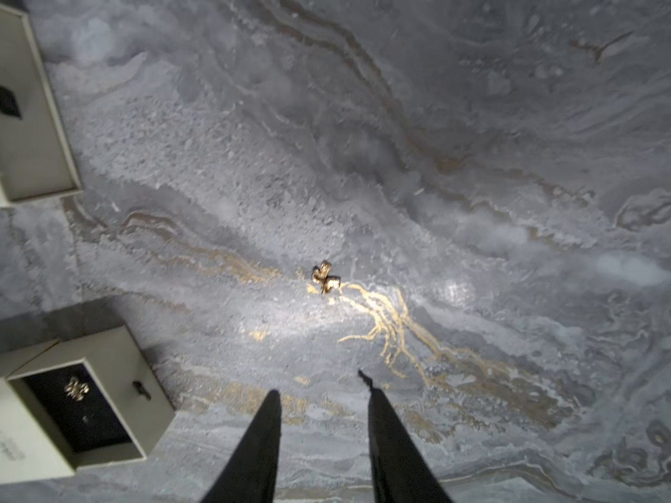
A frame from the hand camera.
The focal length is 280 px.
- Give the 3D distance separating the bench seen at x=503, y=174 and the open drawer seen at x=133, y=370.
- 9.4 in
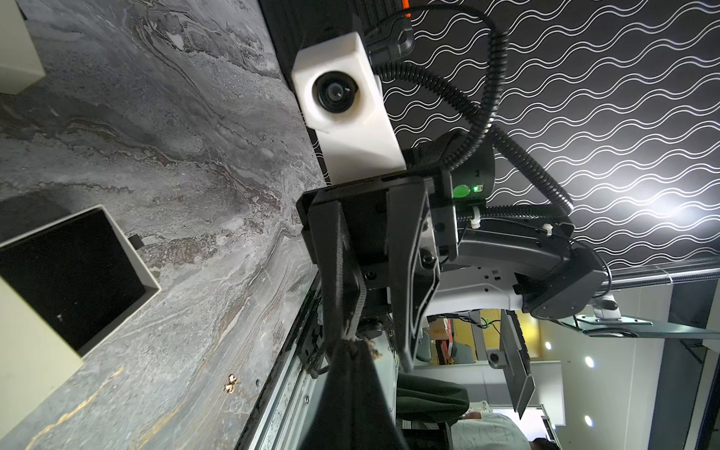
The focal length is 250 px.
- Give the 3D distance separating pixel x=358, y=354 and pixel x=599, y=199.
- 29.6 in
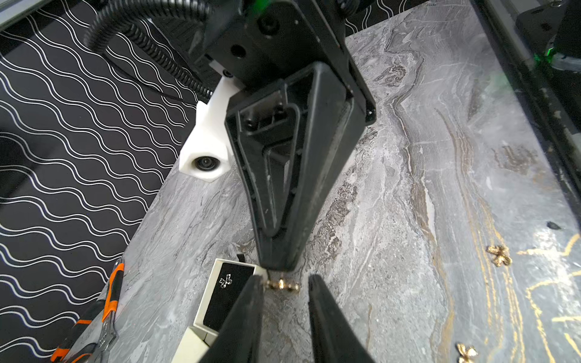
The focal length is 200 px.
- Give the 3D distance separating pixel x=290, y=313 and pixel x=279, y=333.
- 0.9 in
